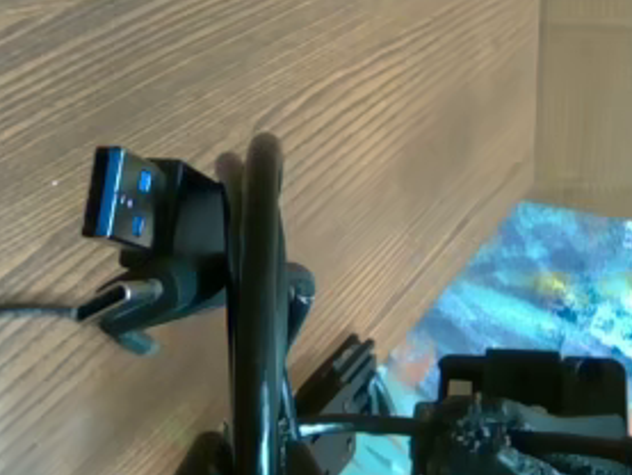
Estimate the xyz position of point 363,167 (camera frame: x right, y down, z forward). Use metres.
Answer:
(0.034, -0.051, 0.541)

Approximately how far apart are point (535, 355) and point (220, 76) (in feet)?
0.70

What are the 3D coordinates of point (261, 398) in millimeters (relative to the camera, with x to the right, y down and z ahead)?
(-6, 18, 85)

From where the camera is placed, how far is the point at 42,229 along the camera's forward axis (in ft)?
1.02

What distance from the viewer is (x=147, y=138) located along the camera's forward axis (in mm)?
354

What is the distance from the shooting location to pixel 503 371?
0.926 ft

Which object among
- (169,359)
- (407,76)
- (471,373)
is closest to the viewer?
(471,373)

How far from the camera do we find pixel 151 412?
0.40 m

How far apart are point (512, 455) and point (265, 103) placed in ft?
0.91

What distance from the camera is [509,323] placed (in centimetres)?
103.3

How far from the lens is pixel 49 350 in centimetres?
33.0

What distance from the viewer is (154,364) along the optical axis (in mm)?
393

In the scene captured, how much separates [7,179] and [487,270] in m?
0.80

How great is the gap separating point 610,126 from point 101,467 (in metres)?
0.66

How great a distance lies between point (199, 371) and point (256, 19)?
0.20 metres

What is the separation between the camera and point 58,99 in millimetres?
304

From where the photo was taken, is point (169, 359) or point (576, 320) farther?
point (576, 320)

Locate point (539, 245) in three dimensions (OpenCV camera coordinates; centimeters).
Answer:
(27.7, 0.9, 95.0)

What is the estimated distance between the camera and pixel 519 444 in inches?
7.94

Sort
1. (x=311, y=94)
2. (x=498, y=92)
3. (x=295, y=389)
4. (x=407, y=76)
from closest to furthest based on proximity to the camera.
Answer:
1. (x=311, y=94)
2. (x=295, y=389)
3. (x=407, y=76)
4. (x=498, y=92)

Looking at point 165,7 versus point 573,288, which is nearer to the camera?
point 165,7

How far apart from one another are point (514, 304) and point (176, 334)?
0.70m

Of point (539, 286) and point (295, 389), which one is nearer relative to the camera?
point (295, 389)
